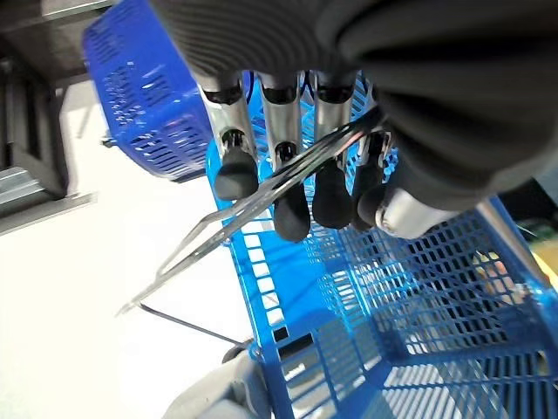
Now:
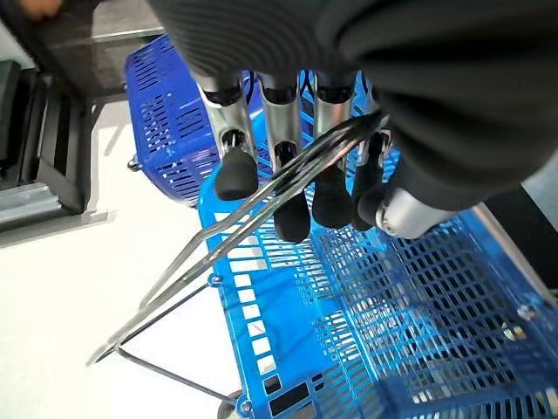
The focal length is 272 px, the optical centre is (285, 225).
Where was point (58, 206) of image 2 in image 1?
[40, 189]
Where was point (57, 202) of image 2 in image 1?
[38, 185]
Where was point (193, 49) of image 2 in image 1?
on the gripper
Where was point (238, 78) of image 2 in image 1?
on the gripper
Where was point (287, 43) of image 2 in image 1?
on the gripper
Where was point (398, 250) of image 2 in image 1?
hidden
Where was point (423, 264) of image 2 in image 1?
hidden
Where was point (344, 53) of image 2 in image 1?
on the gripper
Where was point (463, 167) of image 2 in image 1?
on the gripper
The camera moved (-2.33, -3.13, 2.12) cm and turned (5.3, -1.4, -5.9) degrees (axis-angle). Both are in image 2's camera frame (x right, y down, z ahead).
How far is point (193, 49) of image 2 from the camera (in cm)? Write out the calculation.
Match in image 1: it moves with the camera, so can't triangulate
Depth ≈ 7.3 cm
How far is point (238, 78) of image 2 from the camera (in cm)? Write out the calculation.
Match in image 1: it moves with the camera, so can't triangulate
Depth ≈ 10.0 cm
